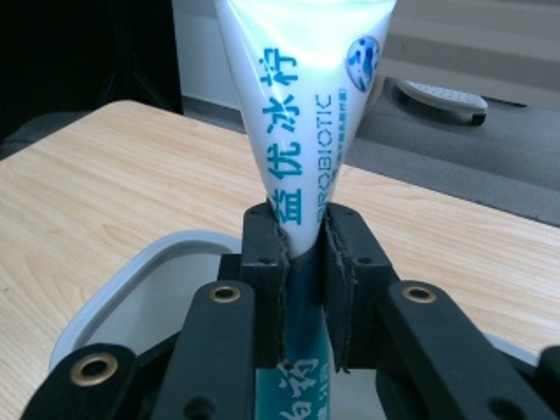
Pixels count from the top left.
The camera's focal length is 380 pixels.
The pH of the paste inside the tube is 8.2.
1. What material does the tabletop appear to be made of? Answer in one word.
Wood
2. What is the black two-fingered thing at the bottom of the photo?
It is a gripper with two jaws.
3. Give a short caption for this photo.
Robot gripper holding a tube
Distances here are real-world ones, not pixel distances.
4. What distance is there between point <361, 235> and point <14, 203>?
About 343 mm.
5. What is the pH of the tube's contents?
The pH of the tube's contents is 8.2.
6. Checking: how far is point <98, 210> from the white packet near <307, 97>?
About 289 mm.
